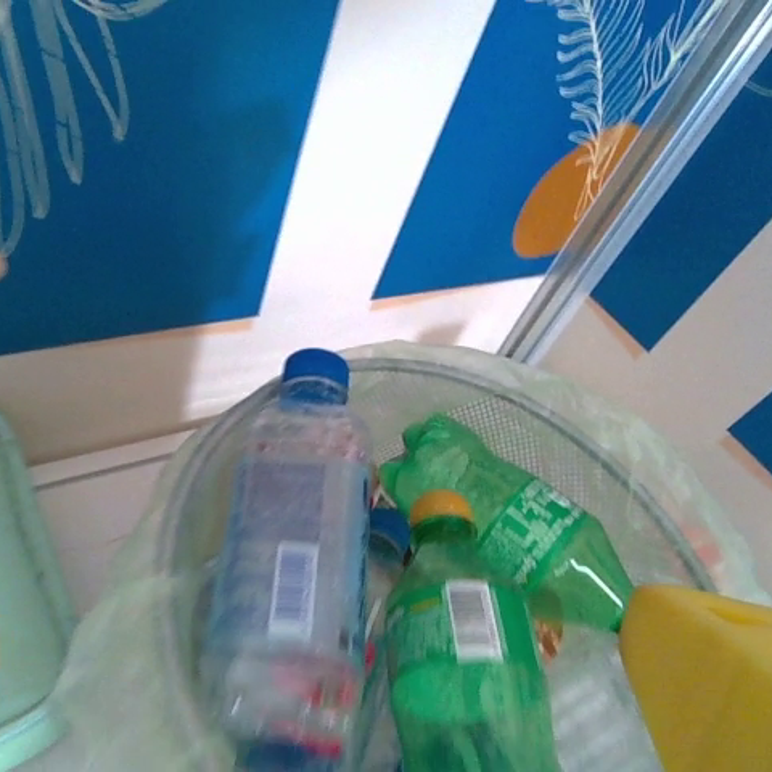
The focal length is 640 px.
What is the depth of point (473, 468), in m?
0.329
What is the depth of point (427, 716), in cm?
23.0
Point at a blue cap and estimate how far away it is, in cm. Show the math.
Pixel: (311, 362)
Edges: (285, 363), (347, 370)
Apparent size = sqrt((347 - 285)**2 + (370 - 363)**2) = 62 px
Actual size ~ 3.0 cm
Depth = focal length * actual size / apparent size = 640 * 3.0 / 62 = 31.0 cm
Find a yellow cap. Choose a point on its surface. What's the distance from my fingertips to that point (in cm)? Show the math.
Where the fingertips would meet: at (305, 620), depth ~ 9.4 cm
Yellow cap: at (439, 502), depth ~ 30.6 cm
Forward = object depth - fingertip depth = 30.6 - 9.4 = 21.2 cm
Right of the fingertips ~ 6.8 cm
Down from the fingertips ~ 2.2 cm
Distance = sqrt(forward**2 + right**2 + down**2) = sqrt(21.2**2 + 6.8**2 + 2.2**2) = 22.4 cm
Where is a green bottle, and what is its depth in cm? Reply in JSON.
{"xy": [472, 711], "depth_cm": 22.3}
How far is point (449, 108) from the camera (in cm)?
49.0
